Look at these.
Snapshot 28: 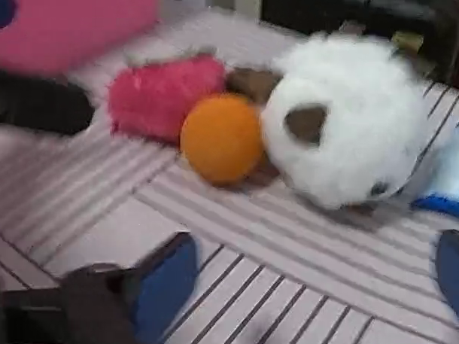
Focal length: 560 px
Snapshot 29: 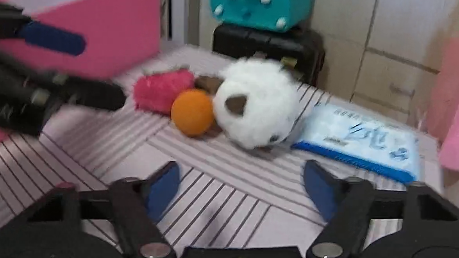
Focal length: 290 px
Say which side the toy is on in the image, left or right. left
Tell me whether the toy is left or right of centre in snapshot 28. left
